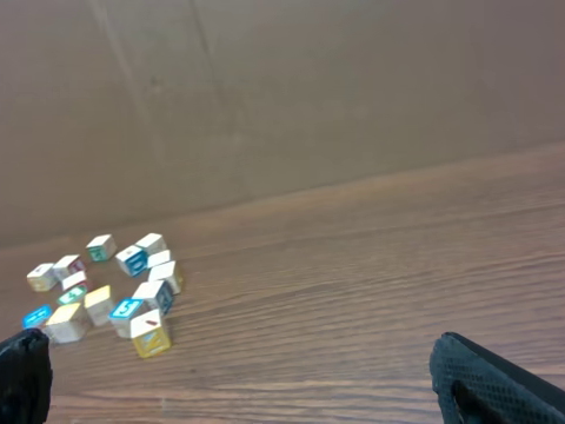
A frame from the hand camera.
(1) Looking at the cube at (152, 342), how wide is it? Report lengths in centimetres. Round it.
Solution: around 3 cm
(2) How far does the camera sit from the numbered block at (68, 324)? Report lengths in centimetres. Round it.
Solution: around 43 cm
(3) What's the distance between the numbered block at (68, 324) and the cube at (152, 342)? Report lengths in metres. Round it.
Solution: around 0.12 m
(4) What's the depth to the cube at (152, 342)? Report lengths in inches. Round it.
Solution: around 15 in
